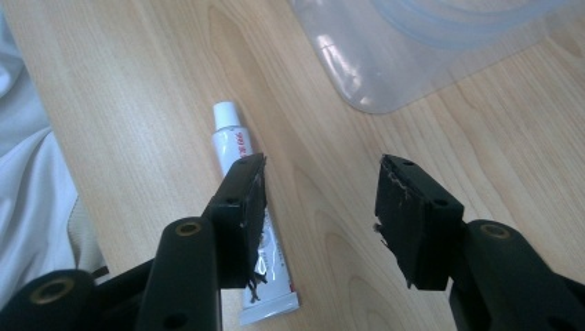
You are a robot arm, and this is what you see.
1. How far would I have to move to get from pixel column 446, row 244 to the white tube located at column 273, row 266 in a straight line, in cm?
11.6cm
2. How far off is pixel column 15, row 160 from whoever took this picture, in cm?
21.7cm
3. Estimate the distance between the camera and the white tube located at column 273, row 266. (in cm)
17.2cm
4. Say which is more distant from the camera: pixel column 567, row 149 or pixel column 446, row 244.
Pixel column 567, row 149
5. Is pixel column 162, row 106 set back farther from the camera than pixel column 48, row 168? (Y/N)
N
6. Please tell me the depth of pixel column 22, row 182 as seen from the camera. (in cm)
21.7cm
